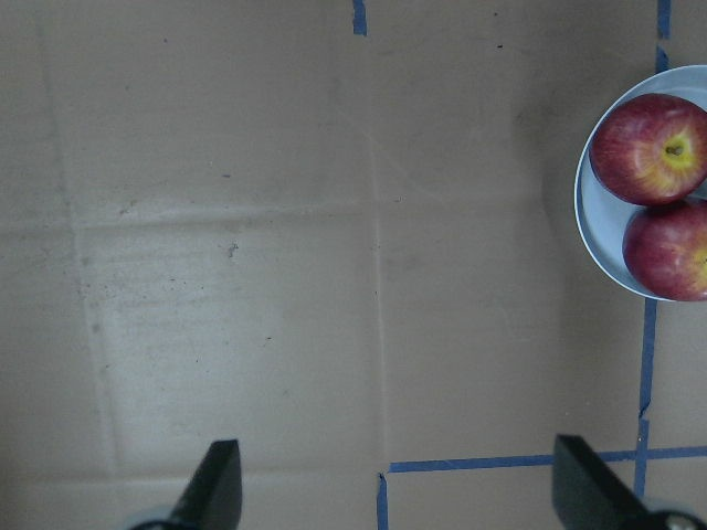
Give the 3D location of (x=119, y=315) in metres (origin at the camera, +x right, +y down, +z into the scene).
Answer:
(-0.205, 0.046, 0.435)

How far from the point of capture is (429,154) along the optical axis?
412mm

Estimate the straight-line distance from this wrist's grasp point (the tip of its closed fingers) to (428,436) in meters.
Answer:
0.317

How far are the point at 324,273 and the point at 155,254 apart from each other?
141 millimetres

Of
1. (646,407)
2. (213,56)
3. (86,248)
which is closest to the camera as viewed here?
(213,56)

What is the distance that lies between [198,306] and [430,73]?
0.270 m

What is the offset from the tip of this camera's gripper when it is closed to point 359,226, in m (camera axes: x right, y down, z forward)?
(-0.011, -0.089, 0.263)

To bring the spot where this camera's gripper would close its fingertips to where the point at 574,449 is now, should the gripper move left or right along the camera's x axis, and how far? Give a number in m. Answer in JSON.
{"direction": "right", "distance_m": 0.046}

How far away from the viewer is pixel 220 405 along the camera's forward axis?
17.74 inches

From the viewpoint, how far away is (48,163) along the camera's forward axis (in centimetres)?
41.1

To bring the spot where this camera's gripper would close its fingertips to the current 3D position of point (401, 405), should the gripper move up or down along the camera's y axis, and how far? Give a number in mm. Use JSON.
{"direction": "down", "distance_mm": 68}

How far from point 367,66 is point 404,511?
0.392 m

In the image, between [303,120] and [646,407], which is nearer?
[303,120]

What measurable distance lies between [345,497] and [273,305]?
0.630 ft

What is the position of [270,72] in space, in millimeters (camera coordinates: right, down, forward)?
(-71, -148, 400)

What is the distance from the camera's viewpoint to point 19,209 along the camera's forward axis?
0.418 m

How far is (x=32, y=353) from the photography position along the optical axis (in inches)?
17.33

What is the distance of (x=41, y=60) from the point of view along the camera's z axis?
39.7cm

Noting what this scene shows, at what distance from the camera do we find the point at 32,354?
440mm

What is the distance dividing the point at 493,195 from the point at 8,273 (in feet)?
1.345

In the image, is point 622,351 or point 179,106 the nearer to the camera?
point 179,106

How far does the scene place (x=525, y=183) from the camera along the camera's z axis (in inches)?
16.39

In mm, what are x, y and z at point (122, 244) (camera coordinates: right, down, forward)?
(-198, -14, 424)

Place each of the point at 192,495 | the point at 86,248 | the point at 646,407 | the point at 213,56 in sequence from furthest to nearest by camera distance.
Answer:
the point at 646,407, the point at 86,248, the point at 213,56, the point at 192,495

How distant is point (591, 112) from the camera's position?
1.332ft

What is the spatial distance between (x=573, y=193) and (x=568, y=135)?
0.047m

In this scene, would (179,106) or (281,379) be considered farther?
(281,379)
